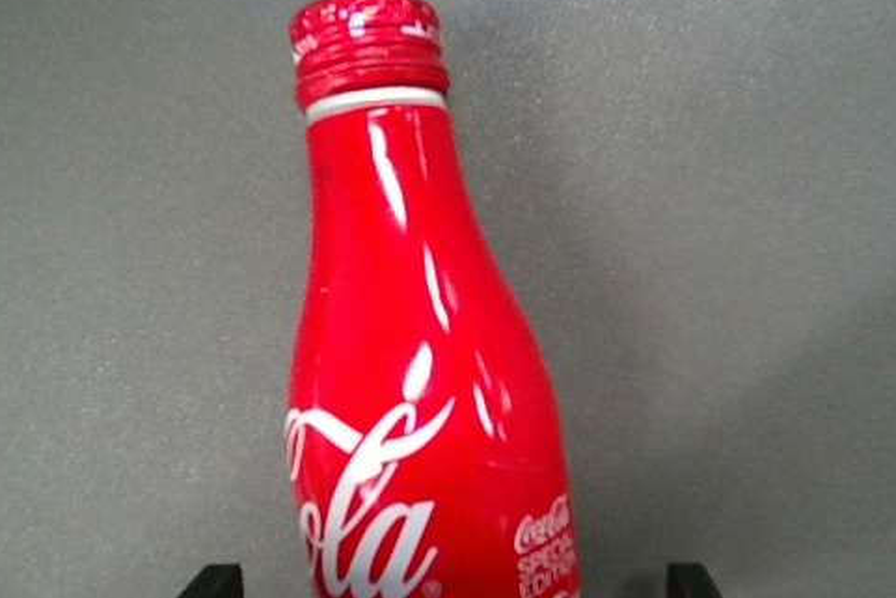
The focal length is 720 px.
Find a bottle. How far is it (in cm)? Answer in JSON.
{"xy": [423, 449], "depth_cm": 11.4}
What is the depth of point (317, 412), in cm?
11.9
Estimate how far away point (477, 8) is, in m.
0.159
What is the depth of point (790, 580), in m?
0.162
